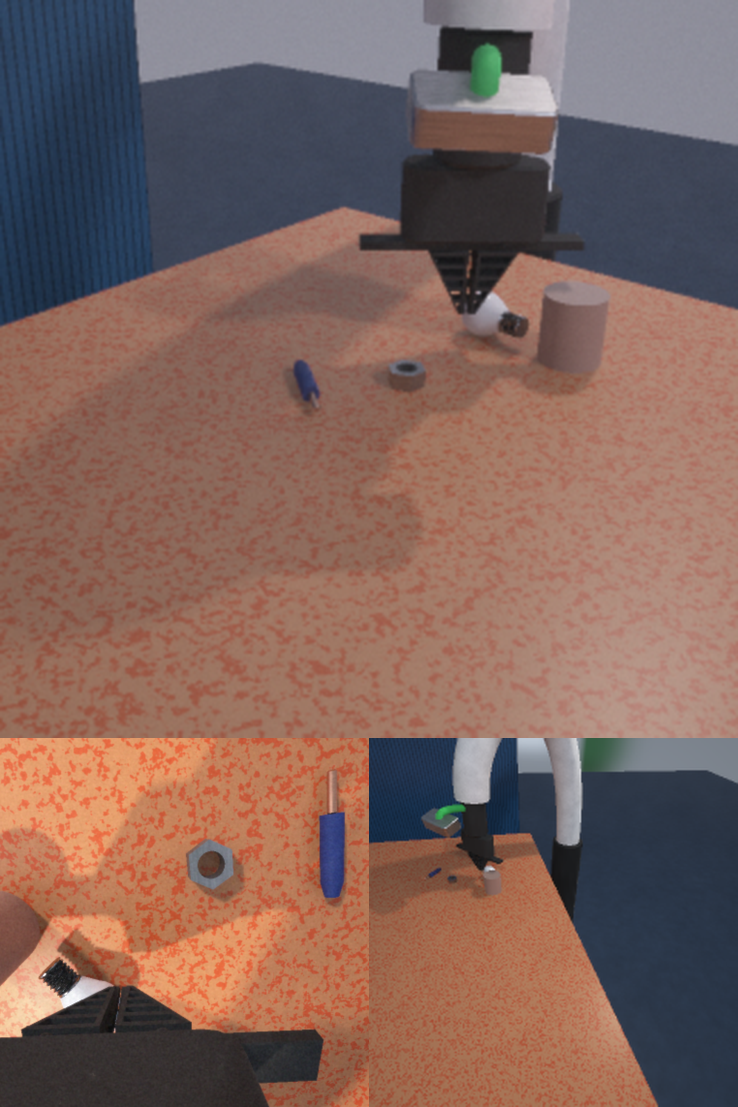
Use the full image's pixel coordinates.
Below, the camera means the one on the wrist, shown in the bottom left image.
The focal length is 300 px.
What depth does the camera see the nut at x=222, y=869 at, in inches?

It's roughly 5.4in from the lens.

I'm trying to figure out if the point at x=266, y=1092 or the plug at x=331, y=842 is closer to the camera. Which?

The closer one is the plug at x=331, y=842.

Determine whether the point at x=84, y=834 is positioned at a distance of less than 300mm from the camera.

yes

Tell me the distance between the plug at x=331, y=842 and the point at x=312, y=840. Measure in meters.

Around 0.010m, point to point.

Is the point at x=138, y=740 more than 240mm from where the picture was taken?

no

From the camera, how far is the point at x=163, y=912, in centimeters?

About 14.8cm.

